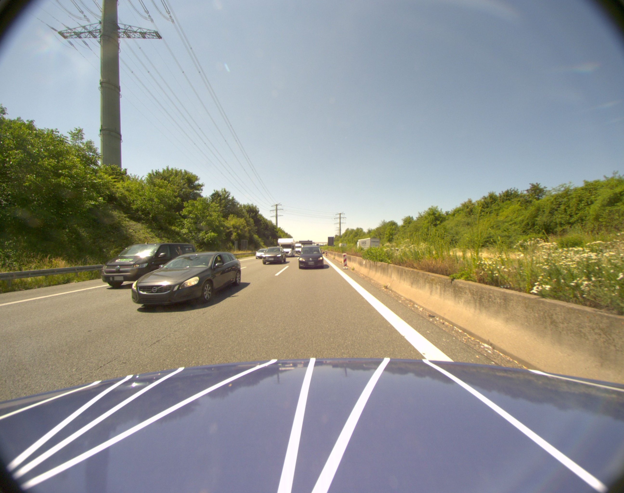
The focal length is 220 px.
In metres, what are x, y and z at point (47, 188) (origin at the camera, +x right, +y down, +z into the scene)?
(-16.58, -3.75, 13.64)

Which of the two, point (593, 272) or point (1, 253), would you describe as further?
point (1, 253)

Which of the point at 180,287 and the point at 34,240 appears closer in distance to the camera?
the point at 180,287

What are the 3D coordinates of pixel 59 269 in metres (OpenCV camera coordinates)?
(-13.81, 1.13, 11.92)

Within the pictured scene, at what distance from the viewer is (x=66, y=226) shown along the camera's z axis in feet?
52.0

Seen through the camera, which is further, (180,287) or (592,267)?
(180,287)

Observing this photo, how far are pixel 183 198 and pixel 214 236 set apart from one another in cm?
1201

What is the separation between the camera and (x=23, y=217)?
13.1m

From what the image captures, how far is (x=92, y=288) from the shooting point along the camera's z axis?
10.3 metres

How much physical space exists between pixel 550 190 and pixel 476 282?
37.0 m

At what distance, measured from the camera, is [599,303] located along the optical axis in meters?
2.49

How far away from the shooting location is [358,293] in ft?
25.1

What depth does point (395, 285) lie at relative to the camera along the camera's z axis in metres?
7.13

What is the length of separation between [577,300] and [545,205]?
111 feet

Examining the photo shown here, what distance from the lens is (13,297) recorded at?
336 inches

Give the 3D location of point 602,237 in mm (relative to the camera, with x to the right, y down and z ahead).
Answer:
(25318, -1031, 19190)

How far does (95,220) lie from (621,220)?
4634 centimetres

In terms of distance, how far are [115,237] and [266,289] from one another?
20.0 m

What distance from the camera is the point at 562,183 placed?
25.6 meters

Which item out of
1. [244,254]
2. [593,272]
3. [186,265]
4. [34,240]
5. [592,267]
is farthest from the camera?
[244,254]

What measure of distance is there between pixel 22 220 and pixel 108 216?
27.4 ft

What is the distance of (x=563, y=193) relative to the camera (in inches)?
971

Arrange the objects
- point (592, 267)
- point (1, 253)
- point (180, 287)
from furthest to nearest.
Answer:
point (1, 253)
point (180, 287)
point (592, 267)
